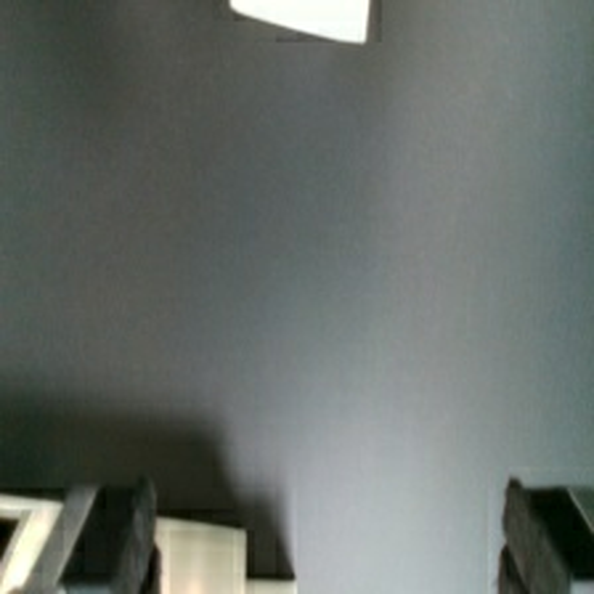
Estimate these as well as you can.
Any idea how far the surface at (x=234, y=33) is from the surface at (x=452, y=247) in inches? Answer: ~3.2 in
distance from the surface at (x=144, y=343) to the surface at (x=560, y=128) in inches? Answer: ~5.6 in
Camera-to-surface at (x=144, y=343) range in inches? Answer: ~5.3 in
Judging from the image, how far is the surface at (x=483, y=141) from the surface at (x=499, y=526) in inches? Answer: ~3.4 in
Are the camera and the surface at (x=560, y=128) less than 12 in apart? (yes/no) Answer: yes
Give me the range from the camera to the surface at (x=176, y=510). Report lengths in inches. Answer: ~5.8 in
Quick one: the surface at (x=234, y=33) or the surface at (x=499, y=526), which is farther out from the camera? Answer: the surface at (x=499, y=526)
